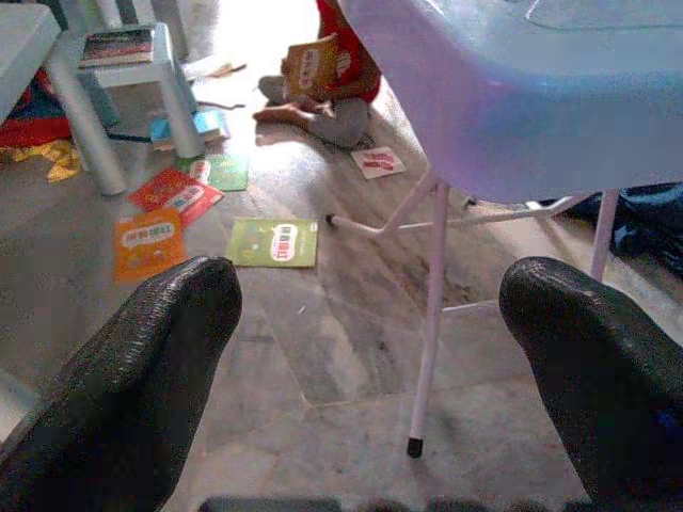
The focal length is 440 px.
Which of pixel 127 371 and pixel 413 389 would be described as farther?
pixel 413 389

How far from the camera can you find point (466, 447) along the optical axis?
0.748 metres

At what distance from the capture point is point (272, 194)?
1106 millimetres

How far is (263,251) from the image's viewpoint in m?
0.991

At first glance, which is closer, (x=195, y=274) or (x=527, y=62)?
(x=195, y=274)

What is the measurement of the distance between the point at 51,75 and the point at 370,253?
756mm

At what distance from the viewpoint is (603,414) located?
2.72 inches

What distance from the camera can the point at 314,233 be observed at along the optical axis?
1.029 metres

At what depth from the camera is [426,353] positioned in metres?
0.753

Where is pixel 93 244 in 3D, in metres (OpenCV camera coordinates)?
(-0.572, -0.026, 0.981)

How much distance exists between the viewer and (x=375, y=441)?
74.8cm

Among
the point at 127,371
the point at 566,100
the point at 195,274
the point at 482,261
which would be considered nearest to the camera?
the point at 127,371

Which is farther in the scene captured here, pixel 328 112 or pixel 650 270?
pixel 328 112

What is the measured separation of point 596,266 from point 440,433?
42.4cm

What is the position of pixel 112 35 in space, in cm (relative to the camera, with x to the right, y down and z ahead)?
(-58.9, -56.3, 108.9)

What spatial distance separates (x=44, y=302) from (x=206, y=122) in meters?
0.639

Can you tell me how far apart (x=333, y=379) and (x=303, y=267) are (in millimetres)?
267

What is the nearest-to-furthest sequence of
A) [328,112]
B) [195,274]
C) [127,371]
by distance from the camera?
[127,371] → [195,274] → [328,112]

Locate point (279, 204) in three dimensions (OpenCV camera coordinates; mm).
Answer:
(-163, -131, 1085)

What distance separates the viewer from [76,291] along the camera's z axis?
35.24 inches

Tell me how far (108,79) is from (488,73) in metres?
1.103

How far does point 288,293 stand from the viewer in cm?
92.4

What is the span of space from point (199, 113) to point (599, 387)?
1.358 meters
